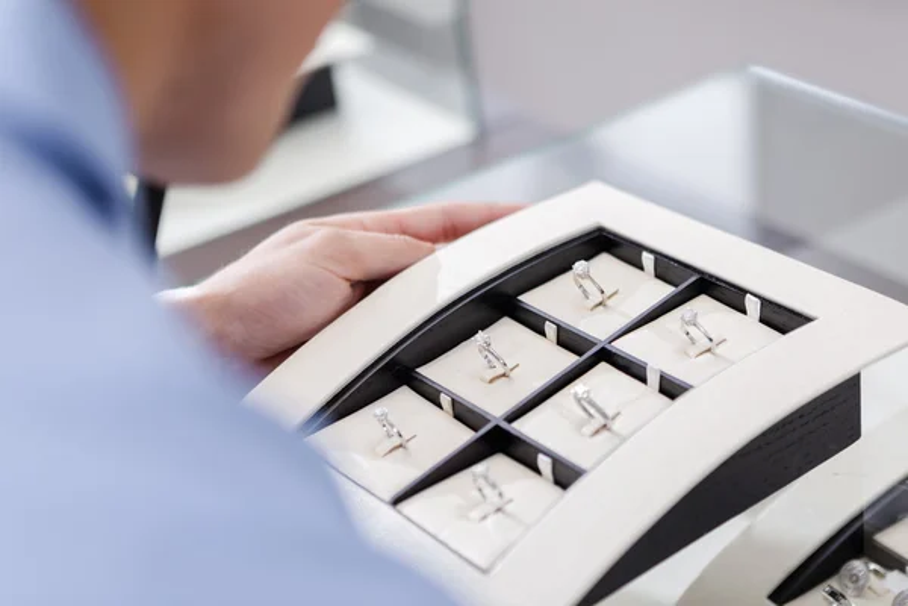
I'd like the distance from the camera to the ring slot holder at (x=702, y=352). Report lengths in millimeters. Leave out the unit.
700
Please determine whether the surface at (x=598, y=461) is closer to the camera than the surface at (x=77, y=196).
No
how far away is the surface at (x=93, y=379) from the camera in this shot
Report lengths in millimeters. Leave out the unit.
445
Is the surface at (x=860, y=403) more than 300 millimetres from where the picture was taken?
Yes
